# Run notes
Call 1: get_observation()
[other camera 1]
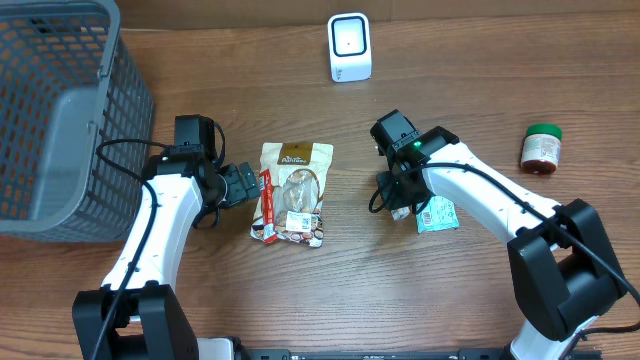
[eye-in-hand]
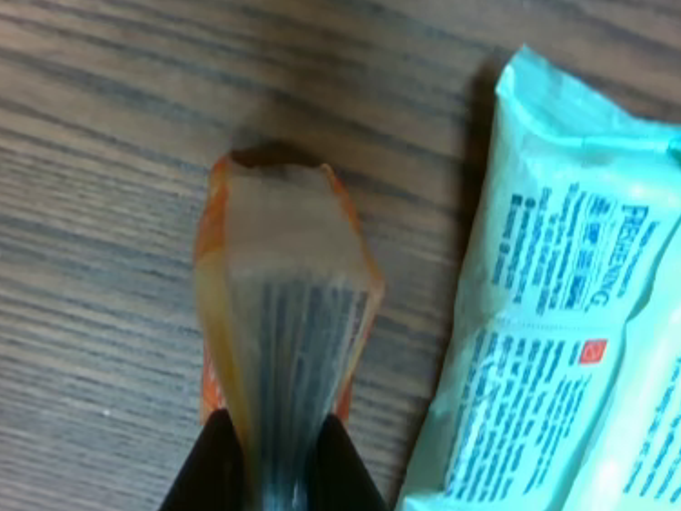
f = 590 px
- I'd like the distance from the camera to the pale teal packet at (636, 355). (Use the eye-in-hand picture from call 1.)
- The pale teal packet at (636, 355) sits about 4.5 in away.
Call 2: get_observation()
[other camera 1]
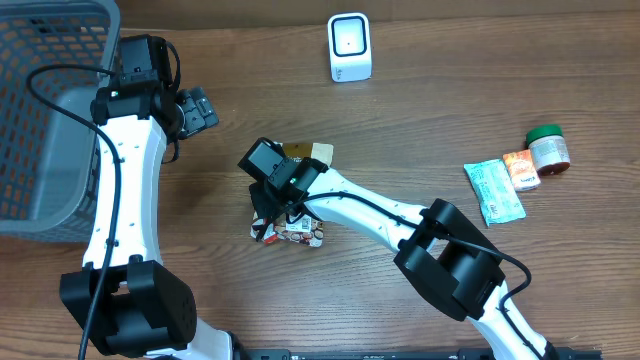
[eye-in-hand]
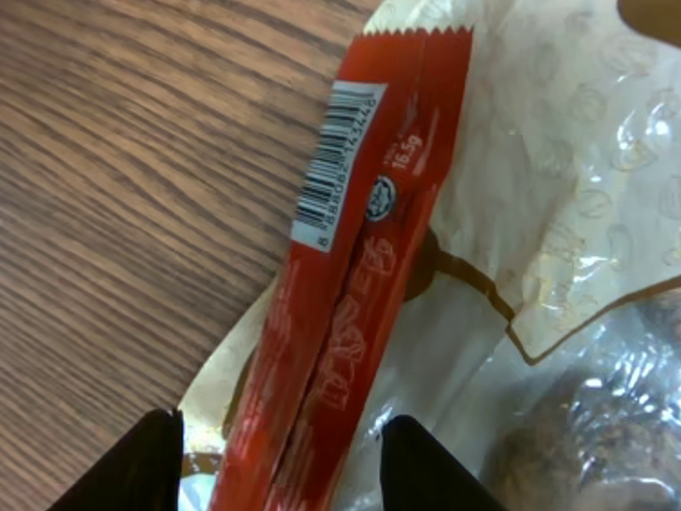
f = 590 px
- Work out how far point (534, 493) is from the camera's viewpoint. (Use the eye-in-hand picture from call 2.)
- Approximately 3.8 in.
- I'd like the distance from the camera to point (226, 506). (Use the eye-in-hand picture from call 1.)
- Point (226, 506) sits about 2.6 in away.
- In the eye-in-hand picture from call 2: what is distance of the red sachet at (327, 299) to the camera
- The depth is 4.1 in.
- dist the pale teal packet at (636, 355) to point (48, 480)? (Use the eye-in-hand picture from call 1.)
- The distance is about 5.5 in.
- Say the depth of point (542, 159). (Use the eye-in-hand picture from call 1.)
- I'd say 4.0 in.
